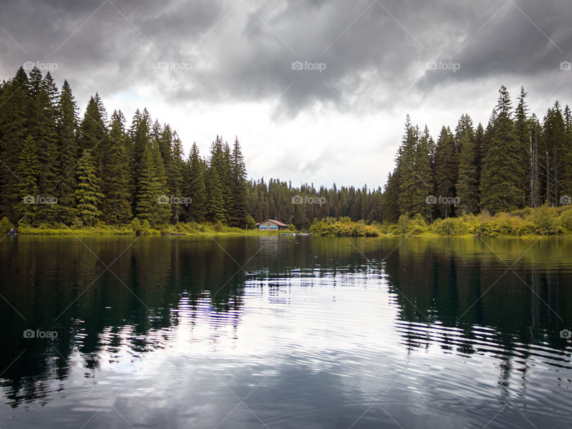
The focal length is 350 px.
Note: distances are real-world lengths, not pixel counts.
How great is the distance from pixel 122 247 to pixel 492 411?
3677cm

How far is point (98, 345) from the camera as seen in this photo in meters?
8.17

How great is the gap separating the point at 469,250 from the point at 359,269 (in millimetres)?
17184

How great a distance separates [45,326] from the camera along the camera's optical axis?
31.4 ft

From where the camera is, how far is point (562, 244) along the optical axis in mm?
37478

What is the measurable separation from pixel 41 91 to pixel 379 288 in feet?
229

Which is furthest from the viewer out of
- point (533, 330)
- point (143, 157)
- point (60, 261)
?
point (143, 157)

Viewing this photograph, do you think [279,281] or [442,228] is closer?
[279,281]

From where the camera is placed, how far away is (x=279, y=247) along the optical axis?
1781 inches

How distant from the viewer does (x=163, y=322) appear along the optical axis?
32.9ft

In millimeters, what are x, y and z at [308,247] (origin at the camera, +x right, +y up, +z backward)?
(2768, -4127, -43594)

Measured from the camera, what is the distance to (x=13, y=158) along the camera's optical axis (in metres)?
57.2

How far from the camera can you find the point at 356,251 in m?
36.7

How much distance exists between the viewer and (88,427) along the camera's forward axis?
15.8 feet

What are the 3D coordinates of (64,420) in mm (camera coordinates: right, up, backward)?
(-3083, -2870, -4990)

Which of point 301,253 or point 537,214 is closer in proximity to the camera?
point 301,253

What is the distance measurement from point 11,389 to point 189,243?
135 ft

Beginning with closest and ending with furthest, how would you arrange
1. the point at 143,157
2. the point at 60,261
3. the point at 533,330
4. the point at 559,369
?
the point at 559,369, the point at 533,330, the point at 60,261, the point at 143,157

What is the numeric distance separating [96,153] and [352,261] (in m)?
61.1

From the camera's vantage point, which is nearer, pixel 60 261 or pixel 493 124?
pixel 60 261

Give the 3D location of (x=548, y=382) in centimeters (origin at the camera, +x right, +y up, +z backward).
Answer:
(463, -297, -610)

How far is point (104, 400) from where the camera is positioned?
555 centimetres

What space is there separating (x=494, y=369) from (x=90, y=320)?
33.4 feet
